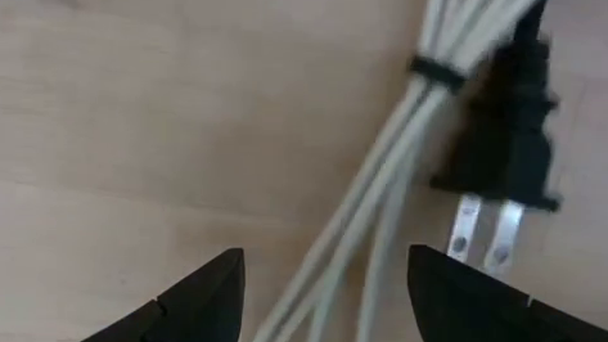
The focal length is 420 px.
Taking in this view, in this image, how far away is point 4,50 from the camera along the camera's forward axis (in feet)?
0.34

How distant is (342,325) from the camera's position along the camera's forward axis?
120 mm

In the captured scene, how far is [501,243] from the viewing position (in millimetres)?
118

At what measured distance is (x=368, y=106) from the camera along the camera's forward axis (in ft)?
0.36

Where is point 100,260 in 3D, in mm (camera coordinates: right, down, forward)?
(-58, 25, 114)

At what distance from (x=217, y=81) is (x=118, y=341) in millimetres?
71

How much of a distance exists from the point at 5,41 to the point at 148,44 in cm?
3.7

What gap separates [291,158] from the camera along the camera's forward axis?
112 millimetres

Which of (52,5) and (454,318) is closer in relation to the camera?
(454,318)

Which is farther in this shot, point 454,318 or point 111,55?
point 111,55

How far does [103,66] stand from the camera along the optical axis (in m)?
0.11

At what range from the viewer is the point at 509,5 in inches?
3.91

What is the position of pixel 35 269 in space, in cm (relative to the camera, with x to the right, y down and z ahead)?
(-7.7, 2.8, 11.3)

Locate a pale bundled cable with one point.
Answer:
(386, 202)

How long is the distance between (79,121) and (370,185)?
79 mm

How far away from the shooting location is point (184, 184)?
0.11 metres
